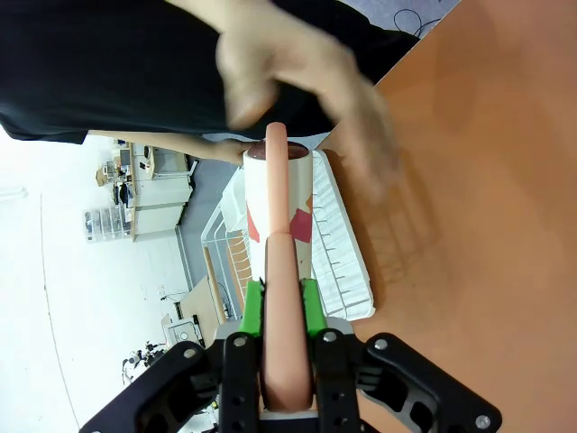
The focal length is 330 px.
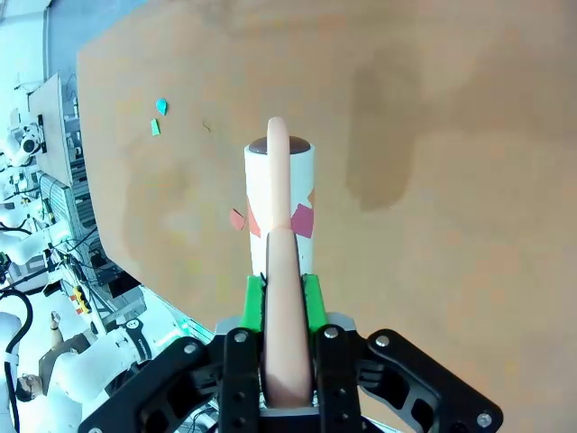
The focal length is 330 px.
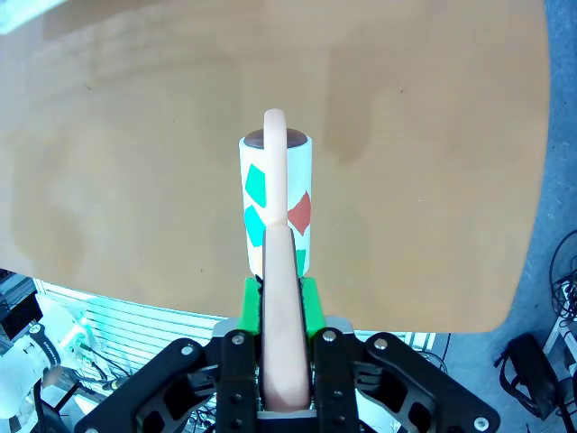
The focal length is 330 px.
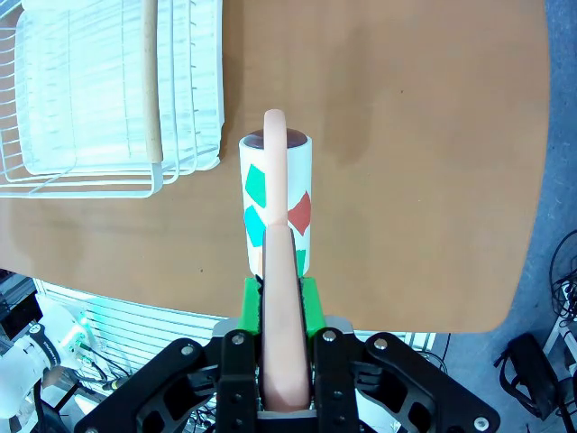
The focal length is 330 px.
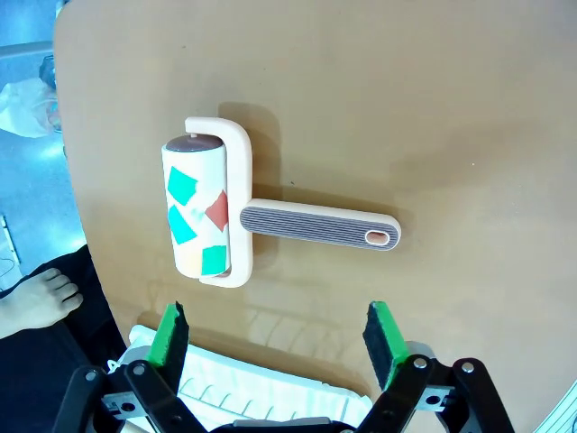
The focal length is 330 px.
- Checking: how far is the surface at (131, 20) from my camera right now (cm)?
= 21.9
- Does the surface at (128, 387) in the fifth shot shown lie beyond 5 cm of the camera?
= Yes.
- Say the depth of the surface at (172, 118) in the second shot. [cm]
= 45.0
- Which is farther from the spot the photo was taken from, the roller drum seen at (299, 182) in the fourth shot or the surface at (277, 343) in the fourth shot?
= roller drum seen at (299, 182) in the fourth shot
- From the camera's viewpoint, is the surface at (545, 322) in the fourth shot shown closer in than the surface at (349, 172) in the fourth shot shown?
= No.
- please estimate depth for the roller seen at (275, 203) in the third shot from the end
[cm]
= 17.1
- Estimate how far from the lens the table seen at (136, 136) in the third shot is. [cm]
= 41.0
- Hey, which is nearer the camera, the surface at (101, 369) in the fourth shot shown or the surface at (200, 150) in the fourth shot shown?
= surface at (200, 150) in the fourth shot shown
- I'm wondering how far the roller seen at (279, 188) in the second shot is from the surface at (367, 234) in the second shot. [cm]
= 17.5
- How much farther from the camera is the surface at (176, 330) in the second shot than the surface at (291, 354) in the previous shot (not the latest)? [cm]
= 73.2
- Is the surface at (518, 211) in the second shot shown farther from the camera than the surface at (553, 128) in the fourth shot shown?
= No.
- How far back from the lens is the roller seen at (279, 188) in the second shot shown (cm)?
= 16.6
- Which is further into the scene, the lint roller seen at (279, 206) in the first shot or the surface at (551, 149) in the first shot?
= surface at (551, 149) in the first shot
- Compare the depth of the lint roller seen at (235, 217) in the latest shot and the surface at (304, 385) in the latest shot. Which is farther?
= surface at (304, 385) in the latest shot
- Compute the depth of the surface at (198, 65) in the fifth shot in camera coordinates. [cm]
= 22.4
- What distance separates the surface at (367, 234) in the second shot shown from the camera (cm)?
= 31.8
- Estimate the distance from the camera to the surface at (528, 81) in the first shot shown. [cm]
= 26.4
